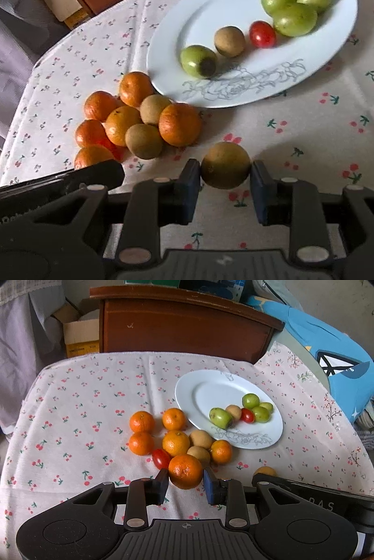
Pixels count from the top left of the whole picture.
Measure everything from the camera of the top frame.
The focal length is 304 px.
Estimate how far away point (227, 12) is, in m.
0.300
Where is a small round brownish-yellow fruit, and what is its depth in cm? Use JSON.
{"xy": [226, 164], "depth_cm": 13.6}
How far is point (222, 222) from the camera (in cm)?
16.8
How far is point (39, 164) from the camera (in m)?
0.282
